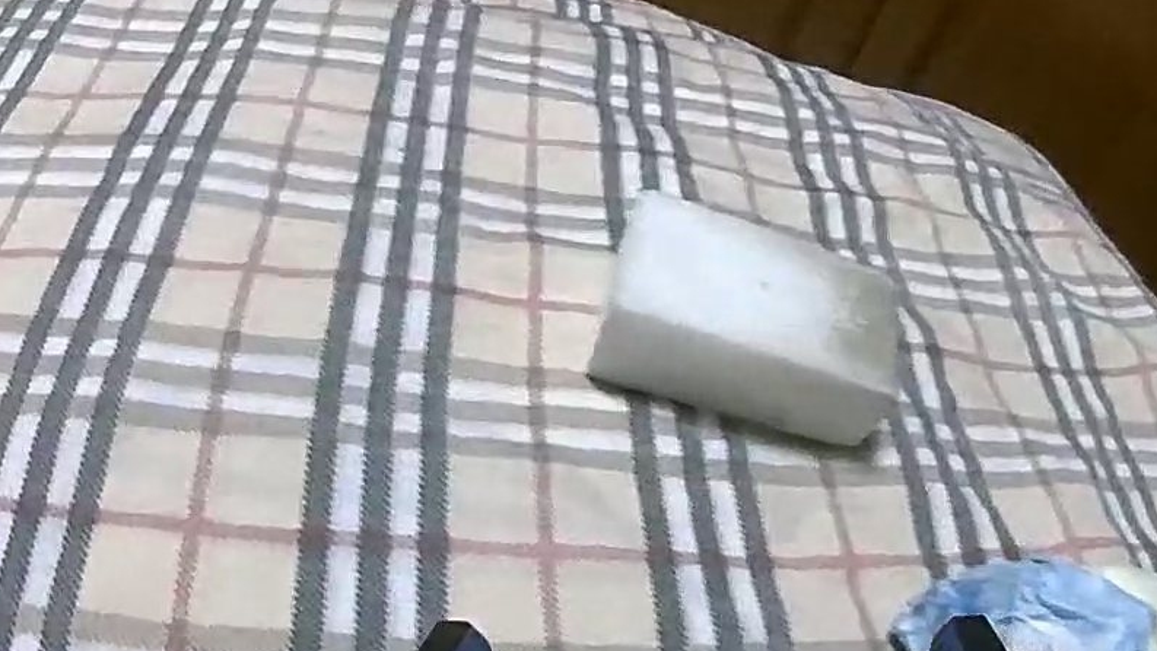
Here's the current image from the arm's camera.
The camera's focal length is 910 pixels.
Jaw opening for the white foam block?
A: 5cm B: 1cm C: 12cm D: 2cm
A

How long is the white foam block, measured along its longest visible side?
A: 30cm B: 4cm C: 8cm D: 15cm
C

